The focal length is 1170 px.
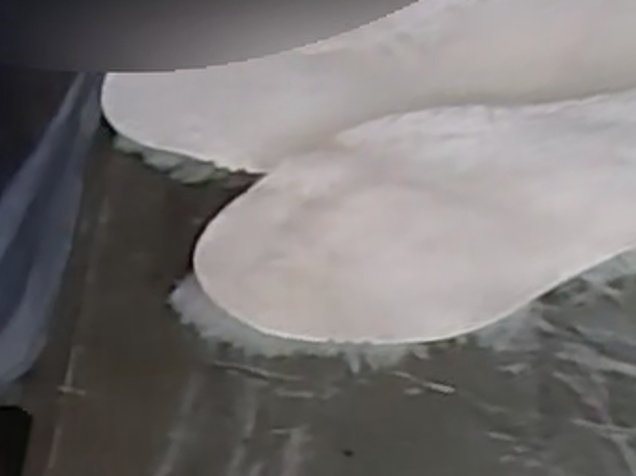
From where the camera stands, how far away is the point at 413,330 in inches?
17.12

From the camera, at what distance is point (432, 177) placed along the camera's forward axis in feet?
1.51

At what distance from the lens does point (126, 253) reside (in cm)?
44.5

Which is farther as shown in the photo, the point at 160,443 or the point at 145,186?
the point at 145,186

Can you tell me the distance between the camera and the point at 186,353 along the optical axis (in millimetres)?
426

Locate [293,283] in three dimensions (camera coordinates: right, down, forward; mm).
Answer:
(-9, 17, 433)

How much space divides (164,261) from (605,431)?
0.17 metres

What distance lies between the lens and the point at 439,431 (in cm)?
42.8

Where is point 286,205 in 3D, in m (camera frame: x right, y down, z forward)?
(-0.012, -0.013, 0.452)

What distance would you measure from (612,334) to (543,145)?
79 mm

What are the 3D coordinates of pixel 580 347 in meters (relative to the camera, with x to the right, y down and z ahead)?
(0.099, 0.041, 0.455)

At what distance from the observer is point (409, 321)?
435 mm

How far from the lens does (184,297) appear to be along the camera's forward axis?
43.0 cm

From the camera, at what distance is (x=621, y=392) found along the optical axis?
1.470ft

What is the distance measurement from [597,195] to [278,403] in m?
0.15

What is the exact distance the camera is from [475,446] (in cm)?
42.5

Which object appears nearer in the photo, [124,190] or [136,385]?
[136,385]

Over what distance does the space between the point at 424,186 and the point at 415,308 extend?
0.166 ft

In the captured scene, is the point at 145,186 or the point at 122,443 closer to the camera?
the point at 122,443

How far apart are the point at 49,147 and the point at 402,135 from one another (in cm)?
18.5

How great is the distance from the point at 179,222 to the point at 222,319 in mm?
50
